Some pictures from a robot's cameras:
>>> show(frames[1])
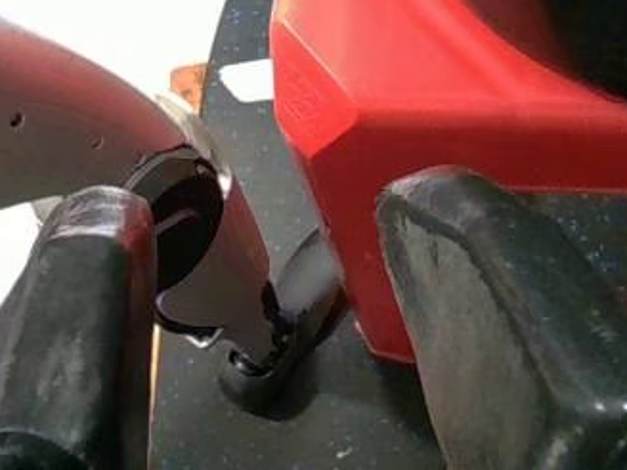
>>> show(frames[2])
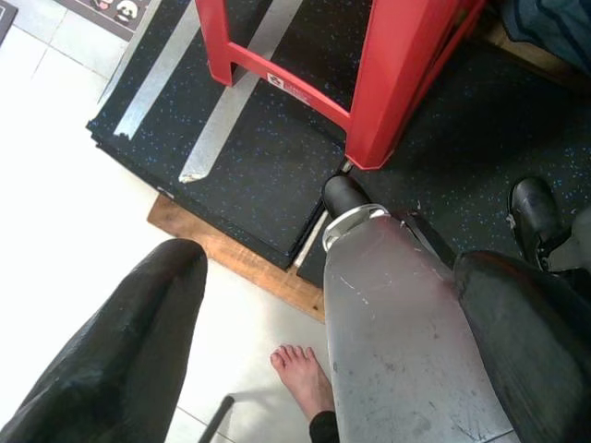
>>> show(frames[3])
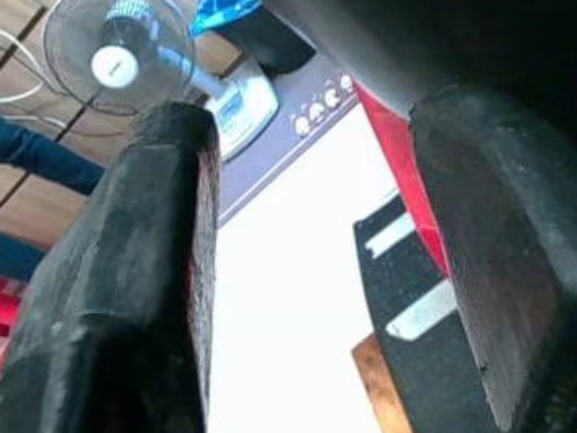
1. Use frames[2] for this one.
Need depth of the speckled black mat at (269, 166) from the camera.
64.4 cm
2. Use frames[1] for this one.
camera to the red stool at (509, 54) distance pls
27.4 cm
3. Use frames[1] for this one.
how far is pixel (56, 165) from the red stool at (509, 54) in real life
16.9 cm
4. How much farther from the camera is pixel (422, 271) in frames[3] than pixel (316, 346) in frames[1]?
28.6 cm
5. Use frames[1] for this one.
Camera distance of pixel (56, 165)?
28.7 cm
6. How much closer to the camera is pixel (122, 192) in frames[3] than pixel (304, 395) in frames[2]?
66.3 cm
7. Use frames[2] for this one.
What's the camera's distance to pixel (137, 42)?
68.5 cm
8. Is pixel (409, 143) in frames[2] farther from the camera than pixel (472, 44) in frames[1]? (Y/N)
Y
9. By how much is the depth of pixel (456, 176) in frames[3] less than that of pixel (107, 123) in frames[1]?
22.8 cm
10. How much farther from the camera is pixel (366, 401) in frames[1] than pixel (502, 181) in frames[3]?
65.6 cm
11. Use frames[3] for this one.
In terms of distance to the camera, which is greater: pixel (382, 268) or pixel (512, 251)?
pixel (382, 268)
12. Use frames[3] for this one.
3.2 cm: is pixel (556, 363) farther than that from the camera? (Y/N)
Y
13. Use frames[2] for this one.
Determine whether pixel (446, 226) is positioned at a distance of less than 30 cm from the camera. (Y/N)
N
